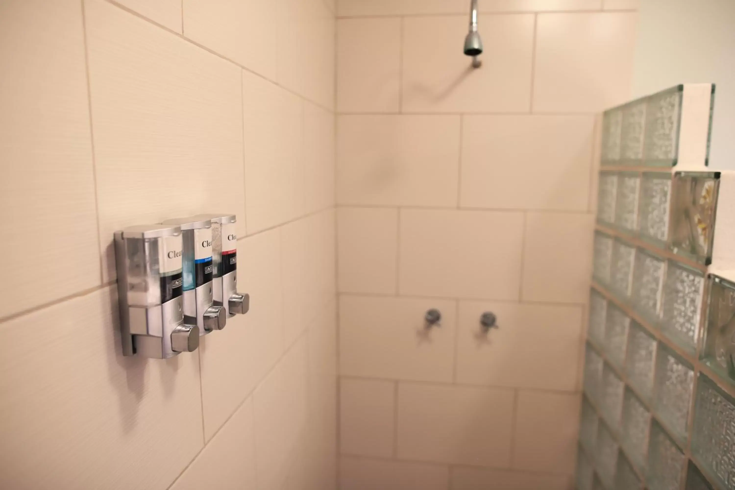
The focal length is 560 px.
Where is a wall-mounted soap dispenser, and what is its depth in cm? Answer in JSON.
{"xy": [151, 292], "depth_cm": 69.7}
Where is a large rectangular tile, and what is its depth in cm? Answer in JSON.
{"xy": [245, 334], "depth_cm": 107.8}
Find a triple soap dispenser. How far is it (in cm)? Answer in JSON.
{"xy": [176, 283], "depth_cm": 72.7}
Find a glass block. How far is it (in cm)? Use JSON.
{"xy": [672, 391], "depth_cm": 122.7}
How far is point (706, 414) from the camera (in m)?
1.089
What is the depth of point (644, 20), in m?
1.681
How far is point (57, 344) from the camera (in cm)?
64.3
